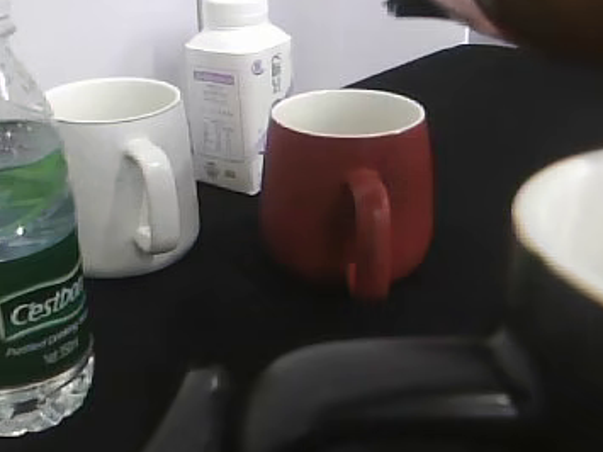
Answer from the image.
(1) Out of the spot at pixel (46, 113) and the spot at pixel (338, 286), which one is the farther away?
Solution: the spot at pixel (338, 286)
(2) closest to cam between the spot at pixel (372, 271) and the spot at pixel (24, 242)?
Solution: the spot at pixel (24, 242)
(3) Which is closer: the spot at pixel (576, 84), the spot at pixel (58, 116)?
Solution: the spot at pixel (58, 116)
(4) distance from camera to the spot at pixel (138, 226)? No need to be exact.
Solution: ~0.41 metres
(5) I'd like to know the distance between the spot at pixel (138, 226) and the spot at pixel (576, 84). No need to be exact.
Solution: ~0.47 metres
